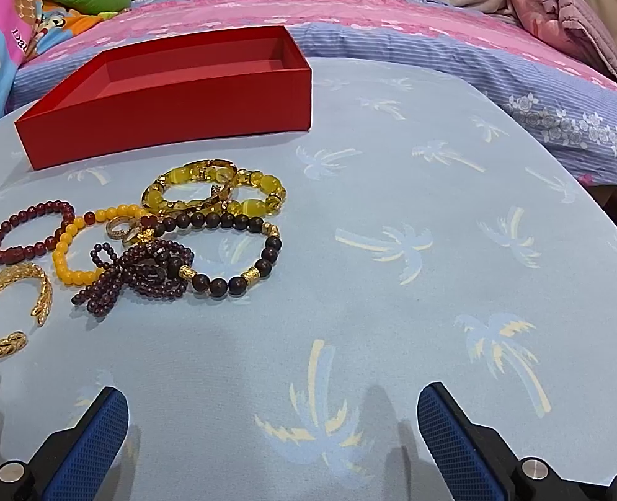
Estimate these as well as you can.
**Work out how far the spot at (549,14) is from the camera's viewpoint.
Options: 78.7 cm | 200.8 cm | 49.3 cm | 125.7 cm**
78.7 cm

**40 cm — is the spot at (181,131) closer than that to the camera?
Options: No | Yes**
Yes

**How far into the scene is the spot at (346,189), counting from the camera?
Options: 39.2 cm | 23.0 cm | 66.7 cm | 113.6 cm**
23.0 cm

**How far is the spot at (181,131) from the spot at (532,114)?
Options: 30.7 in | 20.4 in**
20.4 in

